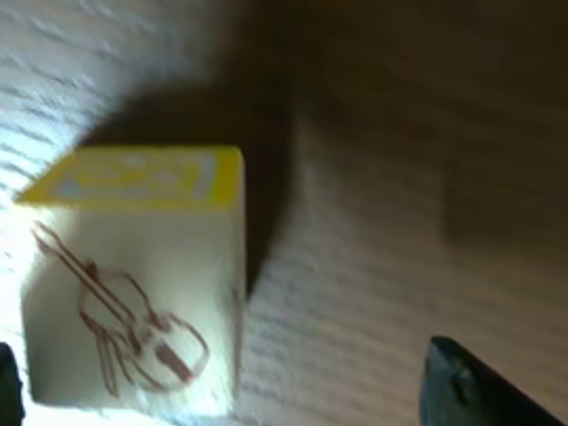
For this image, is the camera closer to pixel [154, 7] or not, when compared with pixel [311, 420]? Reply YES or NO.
YES

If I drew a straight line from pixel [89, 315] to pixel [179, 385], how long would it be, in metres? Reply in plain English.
0.015 metres

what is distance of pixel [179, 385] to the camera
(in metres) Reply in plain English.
0.091 metres from the camera.

